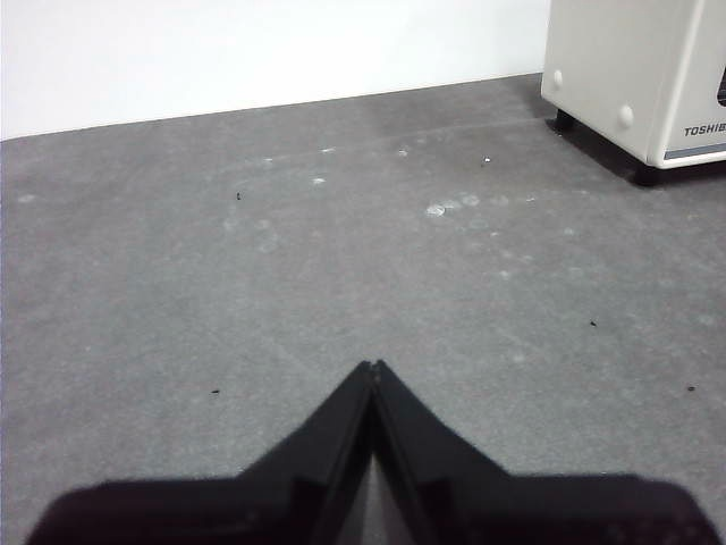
Q: point column 395, row 157 further than 40 inches from cam
Return a boolean.
A: false
Q: Camera-to-point column 581, row 139 range in inches? No need to be exact. Reply in plain English.
A: Depth: 21 inches.
Q: Taking point column 349, row 396 as the reference, how far behind it is point column 653, row 365 in depth in inches? No need to be exact. Reply in plain English.
A: It's 7 inches deeper.
Q: Depth estimate for point column 106, row 413, please. (Unit: inches) No need to be exact. Reply in plain English.
A: Somewhere near 11 inches.
